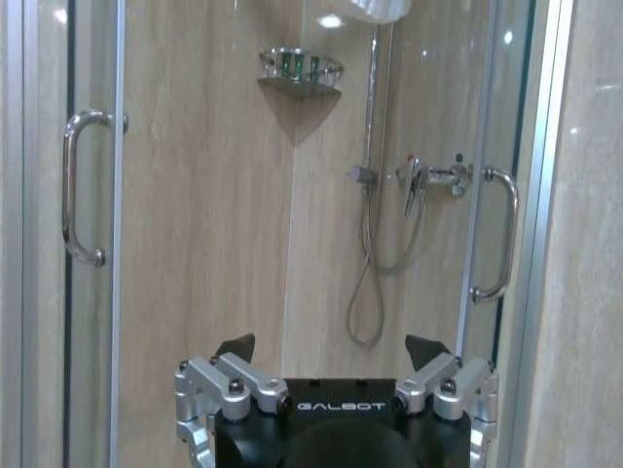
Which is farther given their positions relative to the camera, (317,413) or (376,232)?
(376,232)

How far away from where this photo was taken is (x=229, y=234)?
1095 mm

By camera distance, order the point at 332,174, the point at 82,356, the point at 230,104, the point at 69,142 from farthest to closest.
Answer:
the point at 332,174 → the point at 230,104 → the point at 82,356 → the point at 69,142

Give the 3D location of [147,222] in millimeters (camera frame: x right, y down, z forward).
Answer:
(-471, -31, 889)

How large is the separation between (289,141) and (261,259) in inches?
14.43

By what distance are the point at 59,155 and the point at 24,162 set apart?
0.060 m

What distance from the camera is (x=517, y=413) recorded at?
0.740 m

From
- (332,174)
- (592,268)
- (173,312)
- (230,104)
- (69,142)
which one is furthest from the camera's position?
(332,174)

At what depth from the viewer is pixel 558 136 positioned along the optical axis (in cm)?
71.4

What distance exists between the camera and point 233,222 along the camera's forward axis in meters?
1.102

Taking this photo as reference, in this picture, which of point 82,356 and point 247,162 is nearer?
point 82,356

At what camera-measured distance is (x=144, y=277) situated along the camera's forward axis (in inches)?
35.23

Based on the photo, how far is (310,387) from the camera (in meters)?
0.132

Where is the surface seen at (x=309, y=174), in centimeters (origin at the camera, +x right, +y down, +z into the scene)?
(-2.3, -18.6, 124.3)

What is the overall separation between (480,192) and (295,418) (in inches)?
16.99

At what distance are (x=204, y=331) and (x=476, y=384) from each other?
1.037m

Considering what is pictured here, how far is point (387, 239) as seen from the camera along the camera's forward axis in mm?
1017

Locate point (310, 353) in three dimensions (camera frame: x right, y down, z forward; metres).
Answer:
(-0.019, 0.335, 1.226)

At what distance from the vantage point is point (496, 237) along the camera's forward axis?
470 mm

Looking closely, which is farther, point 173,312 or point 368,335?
point 368,335

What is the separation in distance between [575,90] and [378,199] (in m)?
0.526

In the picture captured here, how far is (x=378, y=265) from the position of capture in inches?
40.99

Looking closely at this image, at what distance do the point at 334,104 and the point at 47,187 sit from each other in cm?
86.1
